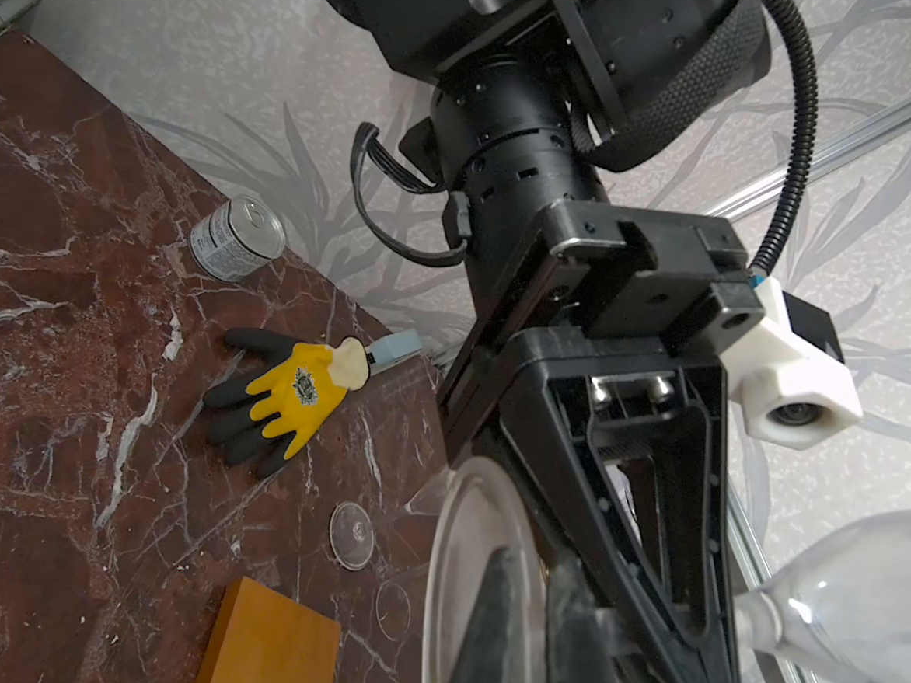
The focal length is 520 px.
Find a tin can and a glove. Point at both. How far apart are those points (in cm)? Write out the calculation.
Tin can: pixel (241, 234), depth ~ 56.2 cm
Glove: pixel (272, 405), depth ~ 53.7 cm
Difference in the image plane ~ 17.2 cm
Depth difference = 56.2 - 53.7 = 2.5 cm
Distance = sqrt(difference in the image plane**2 + depth difference**2) = sqrt(17.2**2 + 2.5**2) = 17.4 cm
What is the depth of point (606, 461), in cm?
14.7
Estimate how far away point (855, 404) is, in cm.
18.7
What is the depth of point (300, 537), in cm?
53.4
